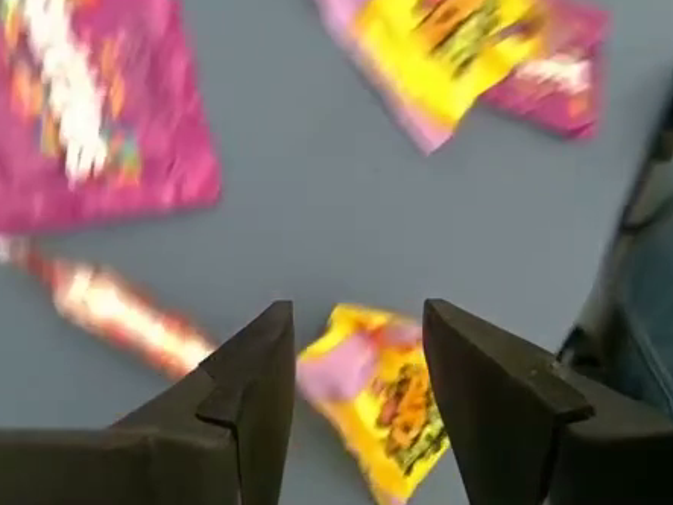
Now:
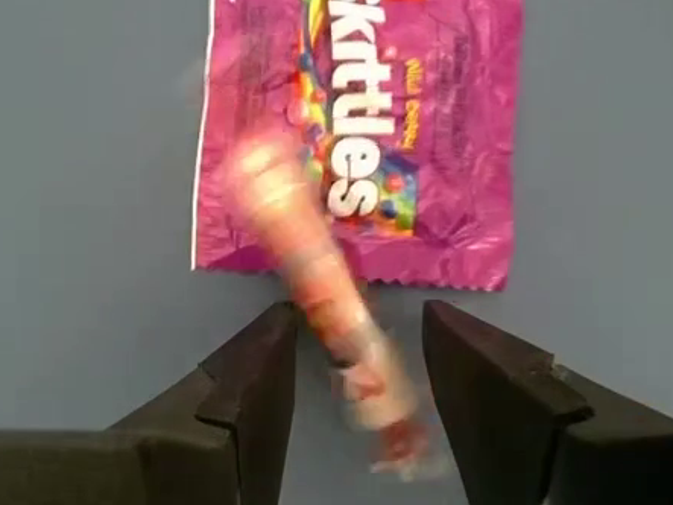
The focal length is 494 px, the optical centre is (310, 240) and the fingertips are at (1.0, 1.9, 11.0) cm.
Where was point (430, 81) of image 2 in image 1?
[126, 54]
